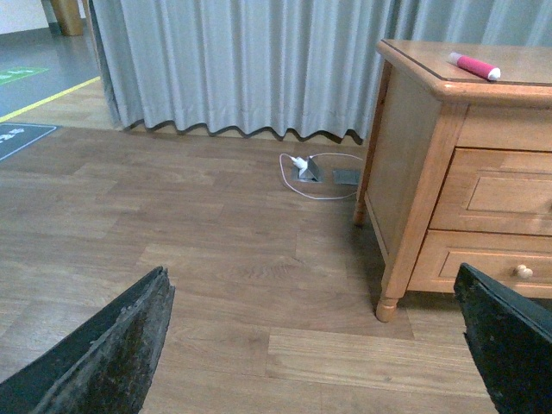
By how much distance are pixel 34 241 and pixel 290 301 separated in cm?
73.4

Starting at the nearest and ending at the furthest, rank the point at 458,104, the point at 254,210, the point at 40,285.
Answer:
the point at 458,104 → the point at 40,285 → the point at 254,210

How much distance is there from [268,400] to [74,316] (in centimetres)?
46.2

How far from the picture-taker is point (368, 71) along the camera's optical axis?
1.421 m

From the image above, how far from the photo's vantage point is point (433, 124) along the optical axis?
0.491 metres

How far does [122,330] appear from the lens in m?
0.074

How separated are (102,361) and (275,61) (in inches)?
59.48

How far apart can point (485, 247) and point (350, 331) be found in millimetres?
312

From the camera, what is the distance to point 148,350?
8.8 centimetres

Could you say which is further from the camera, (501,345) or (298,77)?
(298,77)

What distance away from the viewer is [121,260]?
89.8 centimetres

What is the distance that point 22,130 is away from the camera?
5.248 feet

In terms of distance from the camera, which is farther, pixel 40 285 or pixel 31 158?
pixel 31 158

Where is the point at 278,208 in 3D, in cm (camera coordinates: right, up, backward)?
(0.9, 1.2, -112.5)

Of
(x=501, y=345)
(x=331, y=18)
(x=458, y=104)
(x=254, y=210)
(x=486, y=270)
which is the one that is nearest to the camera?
(x=501, y=345)

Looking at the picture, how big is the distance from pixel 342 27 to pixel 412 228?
1.069 metres

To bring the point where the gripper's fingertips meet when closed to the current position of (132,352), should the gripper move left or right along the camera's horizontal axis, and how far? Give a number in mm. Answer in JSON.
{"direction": "left", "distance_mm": 42}

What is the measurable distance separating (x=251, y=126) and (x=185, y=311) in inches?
40.61

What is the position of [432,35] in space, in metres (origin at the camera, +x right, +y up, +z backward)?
(0.609, 0.683, -1.322)

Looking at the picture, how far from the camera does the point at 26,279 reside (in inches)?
32.70

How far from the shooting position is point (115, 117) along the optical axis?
157.9 cm

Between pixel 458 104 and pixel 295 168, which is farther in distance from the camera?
pixel 295 168

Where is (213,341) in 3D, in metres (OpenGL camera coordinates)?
(-0.127, -0.264, -0.702)

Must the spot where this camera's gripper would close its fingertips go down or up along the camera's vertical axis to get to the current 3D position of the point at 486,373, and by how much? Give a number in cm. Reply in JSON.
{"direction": "down", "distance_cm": 1.9}

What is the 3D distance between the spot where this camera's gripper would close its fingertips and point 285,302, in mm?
723

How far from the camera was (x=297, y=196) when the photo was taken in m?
1.191

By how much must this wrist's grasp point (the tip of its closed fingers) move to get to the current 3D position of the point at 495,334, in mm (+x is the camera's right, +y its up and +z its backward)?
(44, -8, 20)
